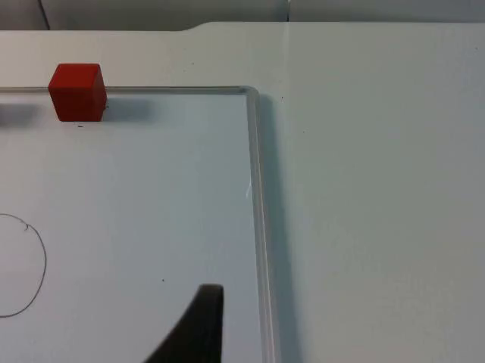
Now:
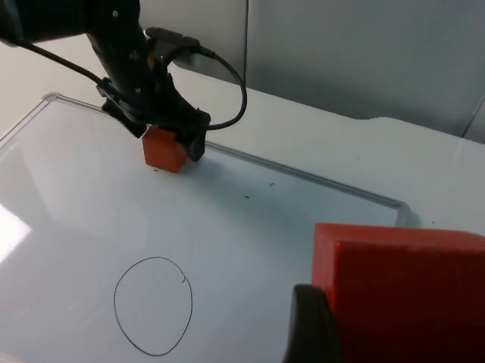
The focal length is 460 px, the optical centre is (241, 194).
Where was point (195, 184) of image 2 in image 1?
[14, 132]
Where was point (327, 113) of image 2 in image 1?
[147, 31]
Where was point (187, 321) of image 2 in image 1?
[42, 269]
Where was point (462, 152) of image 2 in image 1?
[290, 32]
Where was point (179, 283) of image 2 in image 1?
[22, 232]
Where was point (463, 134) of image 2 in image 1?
[287, 19]
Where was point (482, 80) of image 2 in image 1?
out of view
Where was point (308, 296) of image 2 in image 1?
on the gripper
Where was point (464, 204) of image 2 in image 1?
[306, 74]
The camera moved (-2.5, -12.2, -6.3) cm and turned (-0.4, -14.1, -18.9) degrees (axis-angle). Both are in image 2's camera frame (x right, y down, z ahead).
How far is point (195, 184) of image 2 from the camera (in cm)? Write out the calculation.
In image 1: (14, 132)
Lens distortion: small
With the camera's turn undone = (14, 132) rotated by (0.4, 14.1, 18.9) degrees = (169, 86)
Shift in y = 86 - 184 = -98 px
Pixels from centre = 86 - 194 = -108 px
Depth = (focal length · move down - pixels from centre · move ahead) / shift = (460 · (-12.2) - (-108) · (-6.3)) / (-98) = (-5612 - 680.4) / (-98) = -6292.4 / (-98) = 64.2 cm
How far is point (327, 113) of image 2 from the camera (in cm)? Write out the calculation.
In image 1: (147, 31)
Lens distortion: small
With the camera's turn undone = (147, 31) rotated by (0.4, 14.1, 18.9) degrees = (317, 25)
Shift in y = 25 - 113 = -88 px
Pixels from centre = 25 - 194 = -169 px
Depth = (focal length · move down - pixels from centre · move ahead) / shift = (460 · (-12.2) - (-169) · (-6.3)) / (-88) = (-5612 - 1064.7) / (-88) = -6676.7 / (-88) = 75.9 cm
